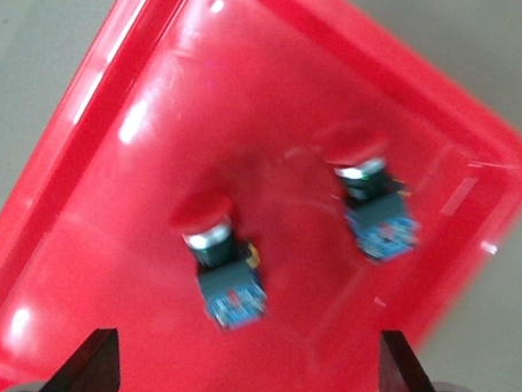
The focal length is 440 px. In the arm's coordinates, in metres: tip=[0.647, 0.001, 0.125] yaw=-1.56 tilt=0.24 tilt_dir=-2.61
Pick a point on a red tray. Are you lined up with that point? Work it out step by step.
Red tray: at (225, 59)
Where the gripper would land: (238, 214)
Gap right in the picture: about -0.003 m
Gap up in the picture: about 0.096 m
Picture right, in the arm's axes = (cos(yaw), sin(yaw)) = (cos(-1.56), sin(-1.56)) = (0.011, -1.000)
Picture up, in the arm's axes = (-sin(yaw), cos(yaw)) = (1.000, 0.011)
Move = gap right * picture right + gap up * picture up = -0.003 * (0.011, -1.000) + 0.096 * (1.000, 0.011) = (0.096, 0.004) m
Target = tip + move = (0.647, 0.001) + (0.096, 0.004) = (0.743, 0.005) m
Distance to move = sqrt(0.096^2 + 0.004^2) = 0.096 m
Lined up (within 0.02 m)? 0.096 >= 0.02, so no
